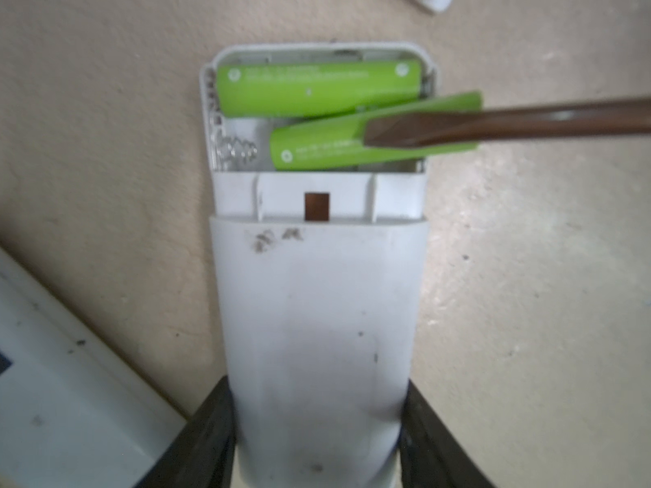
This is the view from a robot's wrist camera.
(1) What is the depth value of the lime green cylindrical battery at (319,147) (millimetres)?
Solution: 60
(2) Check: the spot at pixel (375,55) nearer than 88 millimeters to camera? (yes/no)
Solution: yes
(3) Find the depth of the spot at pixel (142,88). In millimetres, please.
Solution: 63
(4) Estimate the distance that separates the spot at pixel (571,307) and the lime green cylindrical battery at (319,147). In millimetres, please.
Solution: 88
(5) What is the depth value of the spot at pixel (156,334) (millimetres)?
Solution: 86
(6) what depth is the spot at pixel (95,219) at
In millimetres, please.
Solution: 73
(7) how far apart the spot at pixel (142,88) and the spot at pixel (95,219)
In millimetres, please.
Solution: 37
